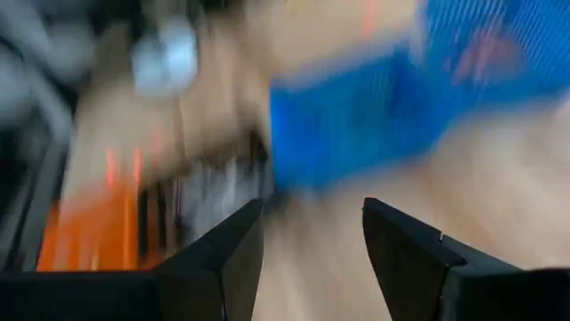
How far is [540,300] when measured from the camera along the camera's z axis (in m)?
0.04

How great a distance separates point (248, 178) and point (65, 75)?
0.54m

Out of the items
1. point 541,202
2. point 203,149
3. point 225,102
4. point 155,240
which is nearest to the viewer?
point 541,202

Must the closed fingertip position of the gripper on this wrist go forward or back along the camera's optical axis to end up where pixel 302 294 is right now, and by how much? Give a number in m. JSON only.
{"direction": "forward", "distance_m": 0.138}

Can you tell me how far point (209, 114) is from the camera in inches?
16.19

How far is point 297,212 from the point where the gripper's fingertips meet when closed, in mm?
180

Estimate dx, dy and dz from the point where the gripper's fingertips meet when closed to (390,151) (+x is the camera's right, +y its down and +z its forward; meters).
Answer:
(0.079, -0.026, 0.149)

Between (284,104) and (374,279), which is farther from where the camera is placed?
(284,104)

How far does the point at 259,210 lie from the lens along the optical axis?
91 mm

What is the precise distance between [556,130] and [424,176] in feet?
0.37

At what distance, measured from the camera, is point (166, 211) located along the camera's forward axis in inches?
12.69

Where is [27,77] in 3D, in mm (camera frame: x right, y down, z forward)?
(-486, -152, 526)

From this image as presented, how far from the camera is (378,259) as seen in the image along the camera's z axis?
90mm

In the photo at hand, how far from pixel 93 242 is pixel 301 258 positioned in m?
0.21

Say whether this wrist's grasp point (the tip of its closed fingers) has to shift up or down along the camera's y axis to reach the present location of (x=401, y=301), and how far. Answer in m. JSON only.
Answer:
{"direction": "down", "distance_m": 0.020}

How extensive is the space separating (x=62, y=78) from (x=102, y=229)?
0.47m

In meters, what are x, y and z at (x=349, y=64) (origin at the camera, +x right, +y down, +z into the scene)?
(0.063, -0.101, 0.306)

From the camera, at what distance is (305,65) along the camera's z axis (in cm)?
39.2

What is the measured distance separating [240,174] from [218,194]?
0.03 meters

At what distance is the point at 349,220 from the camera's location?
0.27 metres

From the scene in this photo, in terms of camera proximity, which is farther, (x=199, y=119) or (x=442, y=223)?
(x=199, y=119)

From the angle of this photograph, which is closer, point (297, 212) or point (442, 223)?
point (442, 223)

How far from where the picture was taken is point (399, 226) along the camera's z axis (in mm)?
80

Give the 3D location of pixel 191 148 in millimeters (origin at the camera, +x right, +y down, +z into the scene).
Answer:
(-135, -15, 389)

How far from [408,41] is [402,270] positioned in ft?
0.90

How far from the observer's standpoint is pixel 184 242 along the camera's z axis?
0.986ft

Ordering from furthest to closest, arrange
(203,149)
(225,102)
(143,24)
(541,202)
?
(143,24) > (225,102) > (203,149) > (541,202)
